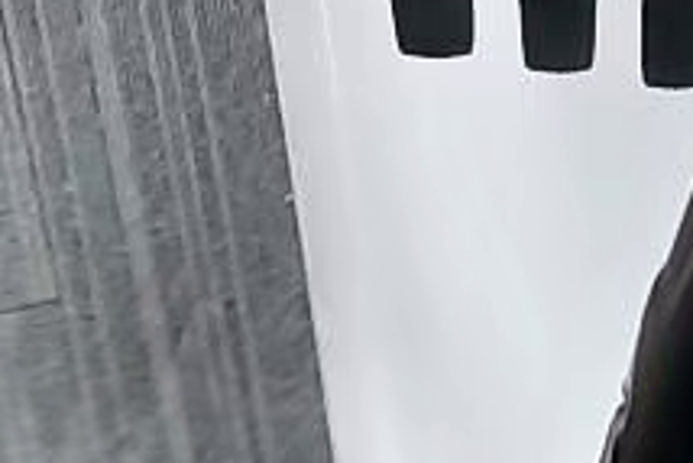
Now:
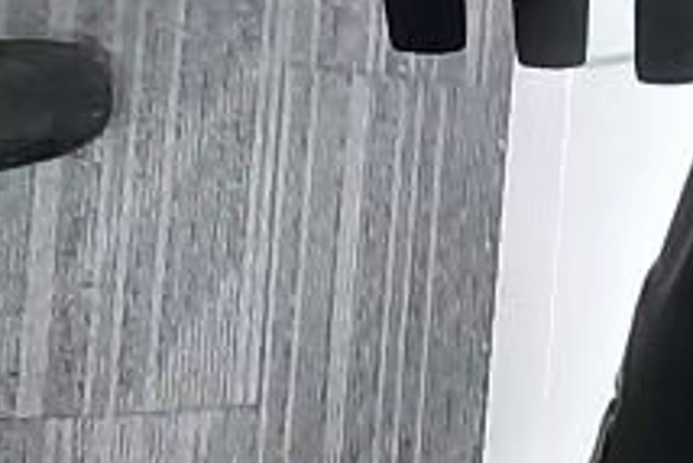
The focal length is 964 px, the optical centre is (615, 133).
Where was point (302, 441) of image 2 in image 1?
[118, 324]
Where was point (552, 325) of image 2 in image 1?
[347, 158]
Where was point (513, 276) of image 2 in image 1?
[301, 121]
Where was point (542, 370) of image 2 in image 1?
[347, 203]
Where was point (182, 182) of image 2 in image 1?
out of view
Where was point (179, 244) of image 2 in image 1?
out of view
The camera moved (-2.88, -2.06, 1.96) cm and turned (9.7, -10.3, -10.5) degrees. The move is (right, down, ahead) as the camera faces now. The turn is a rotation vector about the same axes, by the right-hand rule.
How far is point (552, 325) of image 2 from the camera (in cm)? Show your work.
In image 1: (347, 158)
Lens distortion: small
With the camera's turn undone = (347, 158) rotated by (-9.7, 10.3, 10.5) degrees = (509, 286)
Disparity in x = 509 - 552 = -43 px
Pixels from centre = 509 - 615 = -106 px
Depth = (focal length * move right - pixels from centre * move ahead) / disparity = (964 * (-2.88) - (-106) * 1.96) / (-43) = (-2776.32 - (-207.76)) / (-43) = -2568.56 / (-43) = 59.7 cm
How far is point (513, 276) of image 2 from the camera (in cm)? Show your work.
In image 1: (301, 121)
Lens distortion: small
With the camera's turn undone = (301, 121) rotated by (-9.7, 10.3, 10.5) degrees = (474, 242)
Disparity in x = 474 - 513 = -39 px
Pixels from centre = 474 - 615 = -141 px
Depth = (focal length * move right - pixels from centre * move ahead) / disparity = (964 * (-2.88) - (-141) * 1.96) / (-39) = (-2776.32 - (-276.36)) / (-39) = -2499.96 / (-39) = 64.1 cm
